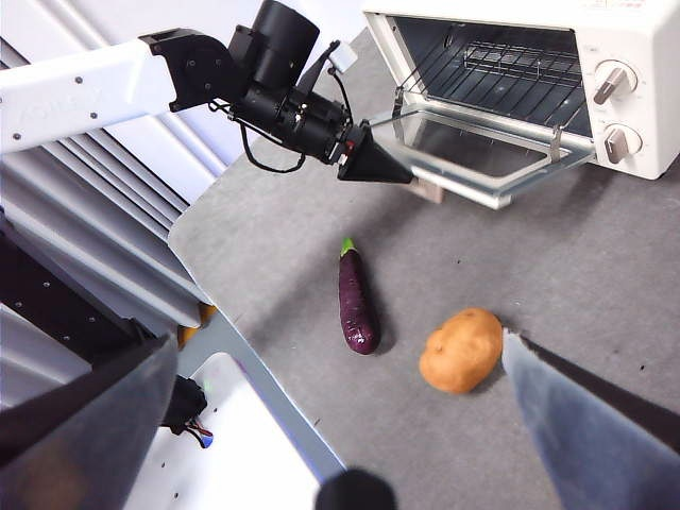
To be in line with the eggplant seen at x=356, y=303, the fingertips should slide 1.0 cm right.
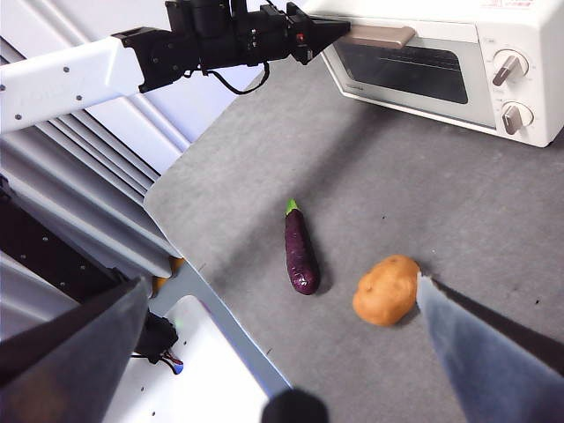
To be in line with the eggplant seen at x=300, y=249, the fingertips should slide 1.7 cm right.
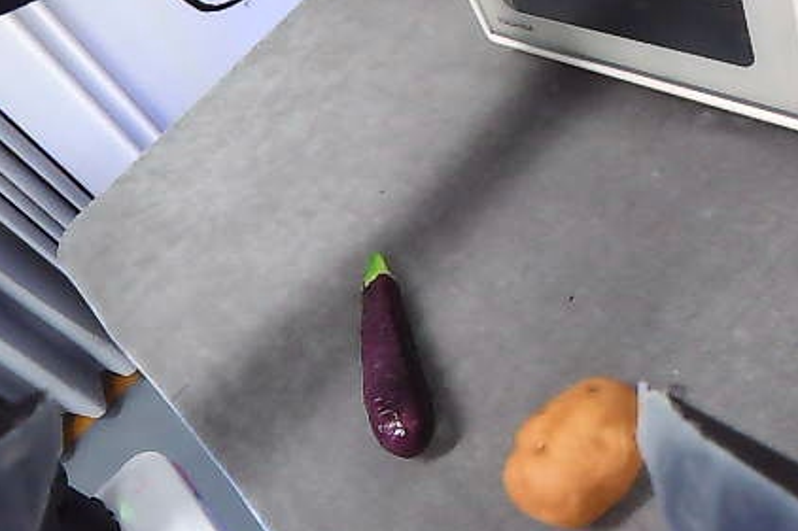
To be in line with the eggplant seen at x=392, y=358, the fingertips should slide 2.1 cm right.
